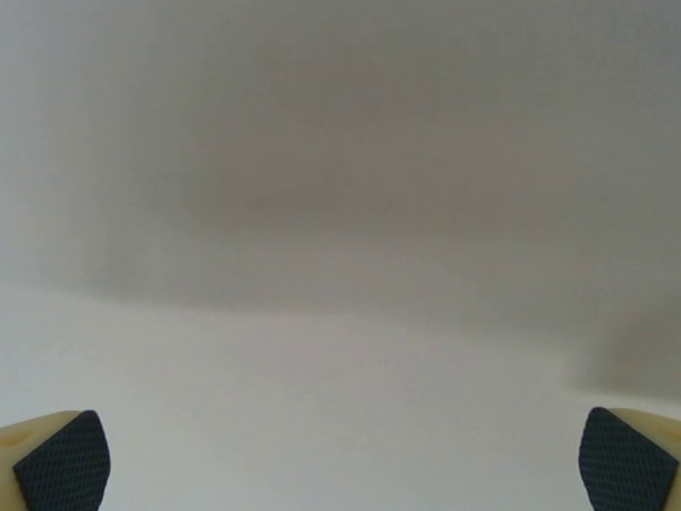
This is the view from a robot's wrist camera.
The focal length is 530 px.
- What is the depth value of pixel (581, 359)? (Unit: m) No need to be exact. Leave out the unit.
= 0.10
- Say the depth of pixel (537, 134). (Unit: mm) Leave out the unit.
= 90
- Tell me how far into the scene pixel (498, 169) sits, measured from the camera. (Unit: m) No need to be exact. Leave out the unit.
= 0.09
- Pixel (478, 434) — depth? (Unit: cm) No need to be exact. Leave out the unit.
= 11
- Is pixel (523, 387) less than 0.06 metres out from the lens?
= nope
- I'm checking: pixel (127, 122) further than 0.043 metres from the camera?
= yep
